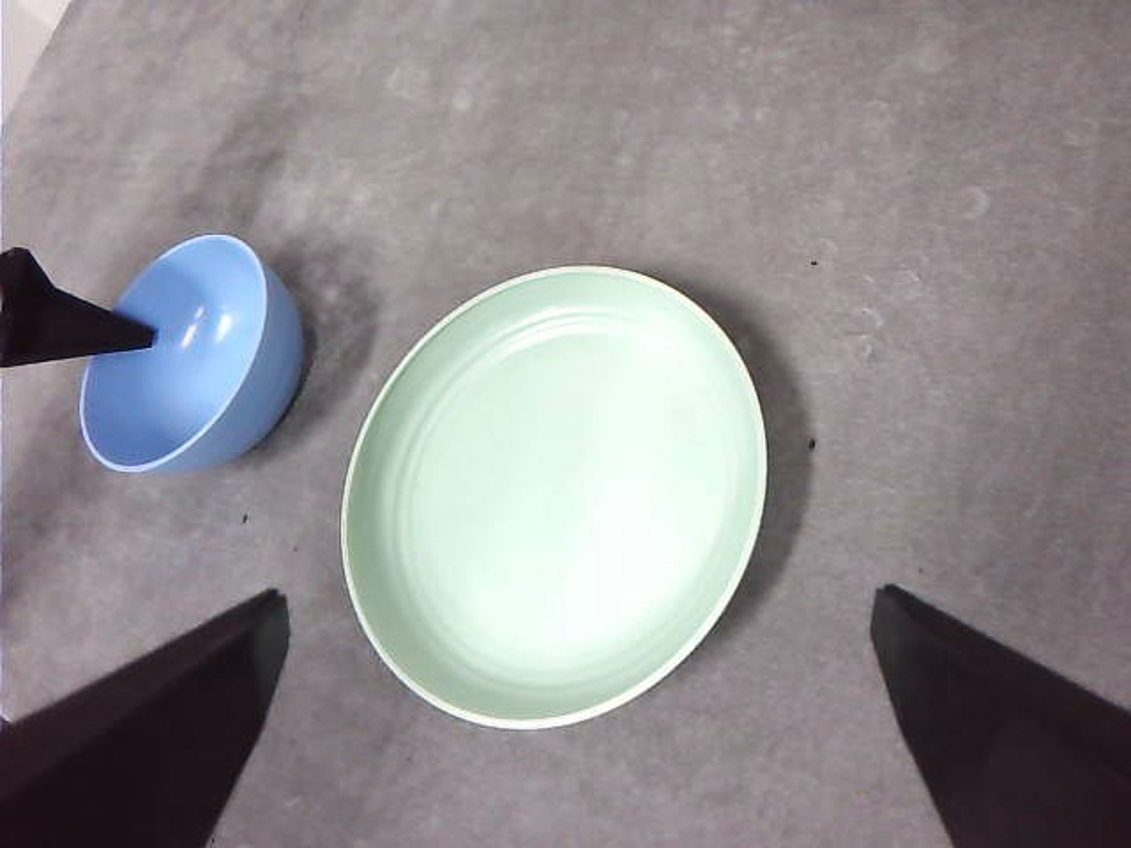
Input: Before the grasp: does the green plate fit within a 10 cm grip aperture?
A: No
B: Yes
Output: A
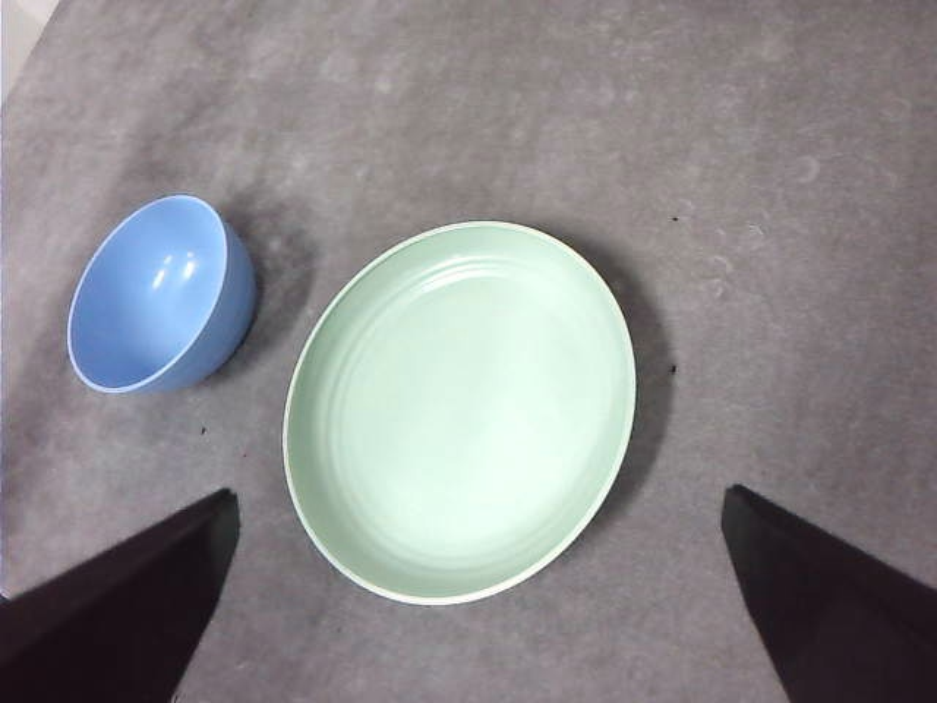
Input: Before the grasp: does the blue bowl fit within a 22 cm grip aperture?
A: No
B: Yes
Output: B
